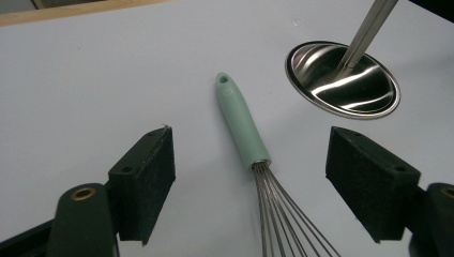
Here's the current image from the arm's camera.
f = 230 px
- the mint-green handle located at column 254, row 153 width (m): 0.021
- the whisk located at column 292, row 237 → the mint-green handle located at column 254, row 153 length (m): 0.069
